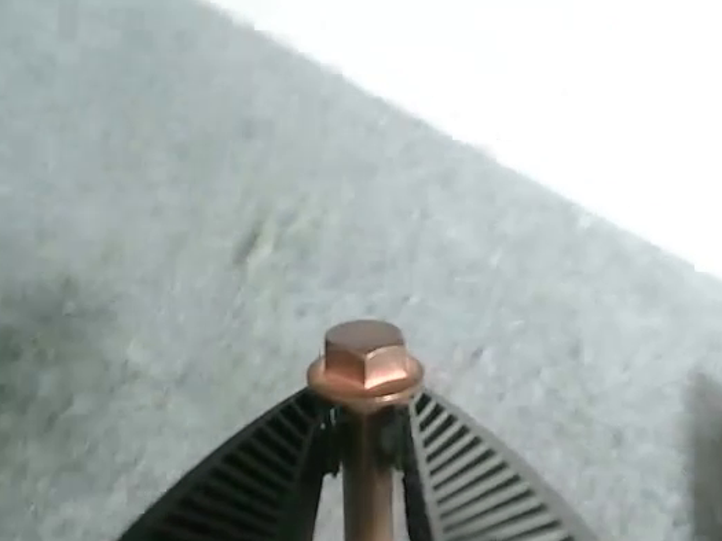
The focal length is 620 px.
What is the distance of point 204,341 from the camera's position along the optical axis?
306mm

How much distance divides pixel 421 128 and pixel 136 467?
1.088 feet

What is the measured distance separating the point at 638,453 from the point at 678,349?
0.109 meters

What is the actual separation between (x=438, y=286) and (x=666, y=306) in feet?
0.635

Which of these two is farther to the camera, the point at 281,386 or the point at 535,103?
the point at 535,103

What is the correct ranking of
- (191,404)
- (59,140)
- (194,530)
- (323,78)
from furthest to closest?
(323,78), (59,140), (191,404), (194,530)

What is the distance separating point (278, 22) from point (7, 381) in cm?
33.0

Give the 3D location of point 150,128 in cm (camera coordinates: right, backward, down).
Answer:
(-12.7, -38.6, -8.6)

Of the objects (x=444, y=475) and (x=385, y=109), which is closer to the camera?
(x=444, y=475)

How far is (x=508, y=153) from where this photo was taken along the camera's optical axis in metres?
0.495

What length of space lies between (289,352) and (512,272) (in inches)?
7.00

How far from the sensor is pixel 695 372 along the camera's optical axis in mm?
420

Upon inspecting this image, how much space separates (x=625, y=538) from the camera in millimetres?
314

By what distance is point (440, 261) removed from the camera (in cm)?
40.2

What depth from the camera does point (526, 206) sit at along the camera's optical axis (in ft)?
1.552

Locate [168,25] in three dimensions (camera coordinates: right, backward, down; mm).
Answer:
(-136, -455, -174)

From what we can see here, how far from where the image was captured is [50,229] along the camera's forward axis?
1.041 feet

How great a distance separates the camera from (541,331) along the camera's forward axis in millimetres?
393

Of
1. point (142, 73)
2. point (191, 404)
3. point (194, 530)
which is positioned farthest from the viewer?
point (142, 73)

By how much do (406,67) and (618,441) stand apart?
0.302 metres

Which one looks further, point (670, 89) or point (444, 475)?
point (670, 89)

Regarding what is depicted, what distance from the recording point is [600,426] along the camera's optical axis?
0.359 m

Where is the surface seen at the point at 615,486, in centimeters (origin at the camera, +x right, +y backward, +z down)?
(14.0, -33.4, 11.9)
